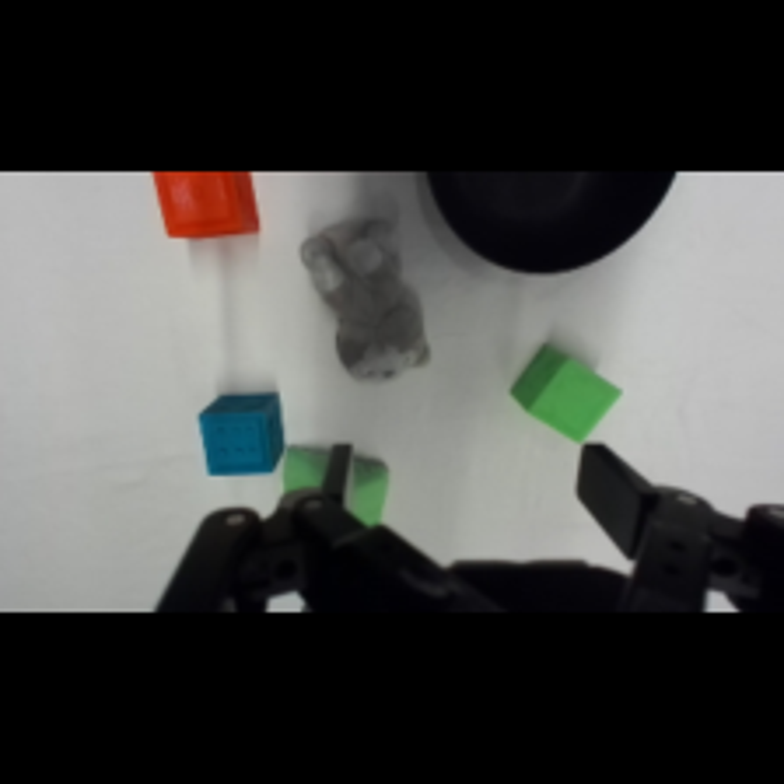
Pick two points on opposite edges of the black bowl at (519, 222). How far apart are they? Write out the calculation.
Actual size ~ 13.5 cm
Edge pixels: (449, 222), (645, 222)
Size in the image = 645 - 449 = 196 px
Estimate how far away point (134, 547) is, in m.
0.434
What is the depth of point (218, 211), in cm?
29.7
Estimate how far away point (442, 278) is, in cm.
36.2
